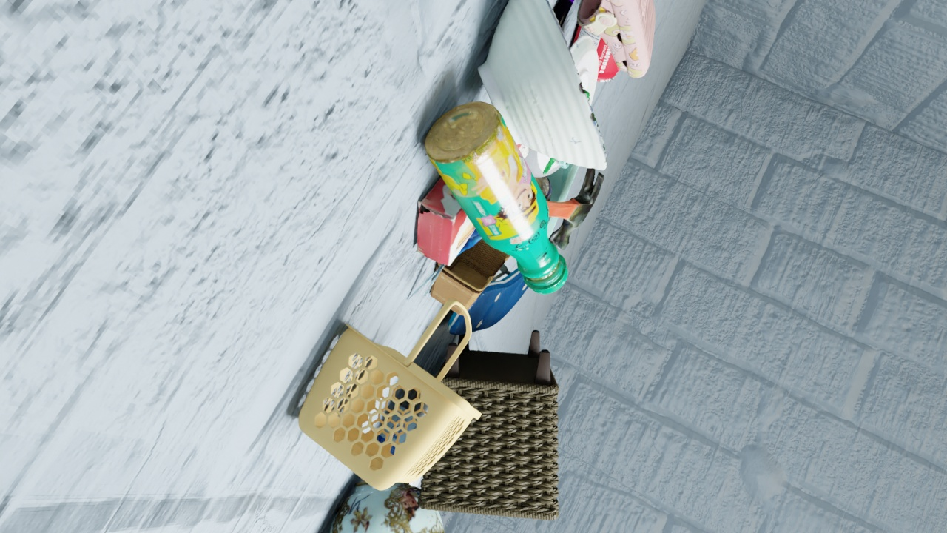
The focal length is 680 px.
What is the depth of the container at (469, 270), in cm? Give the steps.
Edges: (488, 245), (441, 304)
Real size parallel to the image plane ≈ 9.2 cm
Apparent size = √((488 − 441)² + (304 − 245)²) = 75 px
Distance = focal length × real size / apparent size = 680 × 9.2 / 75 = 83.4 cm
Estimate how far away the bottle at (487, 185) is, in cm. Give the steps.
Edges: (450, 110), (553, 292)
Real size parallel to the image plane ≈ 18.8 cm
Apparent size = √((553 − 450)² + (292 − 110)²) = 209 px
Distance = focal length × real size / apparent size = 680 × 18.8 / 209 = 61.2 cm
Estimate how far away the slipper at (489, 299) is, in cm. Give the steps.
Edges: (449, 333), (522, 275)
Real size parallel to the image plane ≈ 14.2 cm
Apparent size = √((522 − 449)² + (333 − 275)²) = 93 px
Distance = focal length × real size / apparent size = 680 × 14.2 / 93 = 103.8 cm
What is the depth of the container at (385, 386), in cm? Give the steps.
Edges: (300, 429), (466, 309)
Real size parallel to the image plane ≈ 18.9 cm
Apparent size = √((466 − 300)² + (429 − 309)²) = 205 px
Distance = focal length × real size / apparent size = 680 × 18.9 / 205 = 62.7 cm
